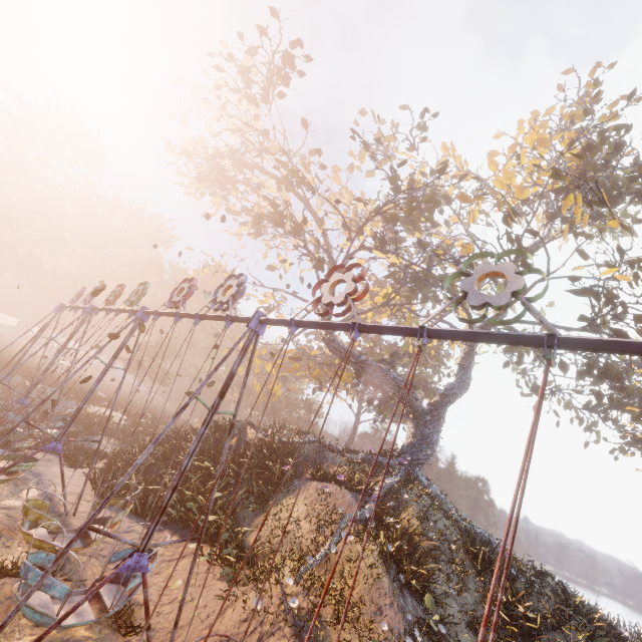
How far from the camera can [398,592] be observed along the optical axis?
9148 mm

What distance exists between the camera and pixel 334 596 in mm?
8633

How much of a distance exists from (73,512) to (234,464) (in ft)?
19.4

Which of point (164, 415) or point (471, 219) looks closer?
point (471, 219)

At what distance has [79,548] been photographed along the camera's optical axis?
7691 mm

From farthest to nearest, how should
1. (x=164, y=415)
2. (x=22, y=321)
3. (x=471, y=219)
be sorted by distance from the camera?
1. (x=22, y=321)
2. (x=164, y=415)
3. (x=471, y=219)

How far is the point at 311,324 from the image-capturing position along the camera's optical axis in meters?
5.62

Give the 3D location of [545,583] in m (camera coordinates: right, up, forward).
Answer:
(9.16, -10.71, 13.11)

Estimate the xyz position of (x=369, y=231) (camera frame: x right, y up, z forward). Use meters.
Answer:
(3.36, 6.21, 22.19)

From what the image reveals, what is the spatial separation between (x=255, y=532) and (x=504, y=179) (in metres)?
24.5

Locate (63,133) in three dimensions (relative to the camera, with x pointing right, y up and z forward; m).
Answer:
(-46.59, 33.88, 58.12)

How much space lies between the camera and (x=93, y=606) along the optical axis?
630 centimetres

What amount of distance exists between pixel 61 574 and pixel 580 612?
15801 millimetres

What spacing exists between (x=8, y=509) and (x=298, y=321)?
1022 centimetres

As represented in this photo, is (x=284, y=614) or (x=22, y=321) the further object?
(x=22, y=321)

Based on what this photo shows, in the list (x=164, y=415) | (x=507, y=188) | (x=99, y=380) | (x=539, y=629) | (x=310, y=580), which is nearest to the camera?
(x=310, y=580)

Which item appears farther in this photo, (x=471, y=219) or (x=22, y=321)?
(x=22, y=321)

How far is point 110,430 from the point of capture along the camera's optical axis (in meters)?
21.3

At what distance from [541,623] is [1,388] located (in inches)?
1203

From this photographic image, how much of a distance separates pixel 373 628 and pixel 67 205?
7744cm

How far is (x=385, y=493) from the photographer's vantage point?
14.3m

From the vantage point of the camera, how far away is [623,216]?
2262cm

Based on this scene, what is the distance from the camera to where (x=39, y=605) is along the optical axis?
5523mm
